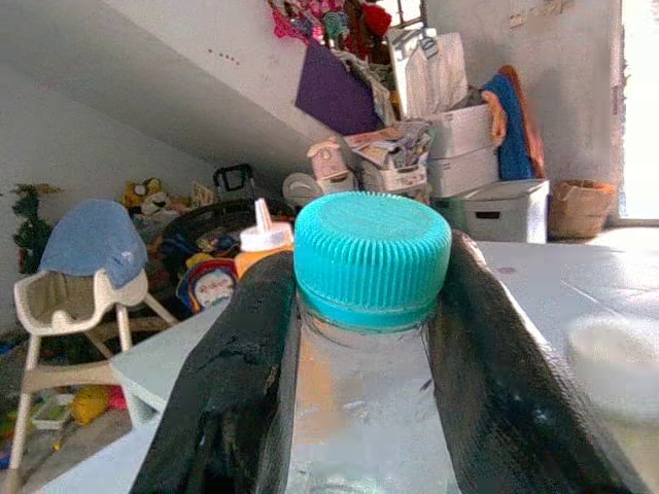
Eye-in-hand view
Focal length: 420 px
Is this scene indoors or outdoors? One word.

Indoors

What is the depth value of the cap at (372, 257)?

The cap at (372, 257) sits 68 mm from the camera.

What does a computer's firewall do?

It monitors network traffic and blocks connections that its rules do not allow.

What's the distance between the cap at (372, 257) and pixel (417, 256)?

The straight-line distance between the cap at (372, 257) and pixel (417, 256) is 8 mm.

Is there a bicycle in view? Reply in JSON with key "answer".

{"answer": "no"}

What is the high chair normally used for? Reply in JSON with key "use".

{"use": "seating a young child at mealtimes"}

